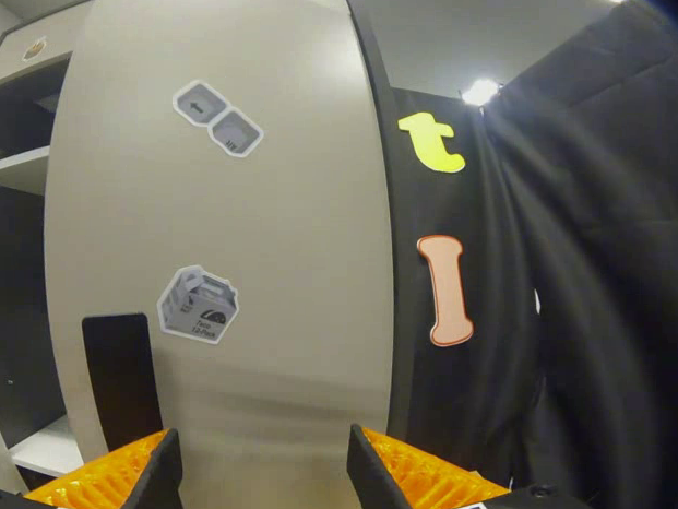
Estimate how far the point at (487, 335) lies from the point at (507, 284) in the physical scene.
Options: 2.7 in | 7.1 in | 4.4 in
7.1 in
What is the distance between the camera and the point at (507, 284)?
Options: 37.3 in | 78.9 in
37.3 in
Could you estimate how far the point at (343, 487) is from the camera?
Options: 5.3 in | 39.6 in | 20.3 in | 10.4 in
10.4 in
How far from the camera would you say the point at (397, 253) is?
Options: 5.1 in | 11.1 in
11.1 in
